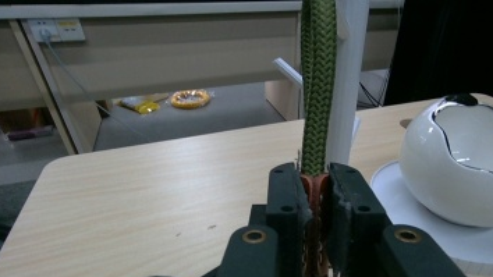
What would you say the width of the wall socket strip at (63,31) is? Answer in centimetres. 8.6 centimetres
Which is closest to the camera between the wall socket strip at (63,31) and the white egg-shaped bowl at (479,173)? The white egg-shaped bowl
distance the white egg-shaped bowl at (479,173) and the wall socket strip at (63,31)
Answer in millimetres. 1495 millimetres
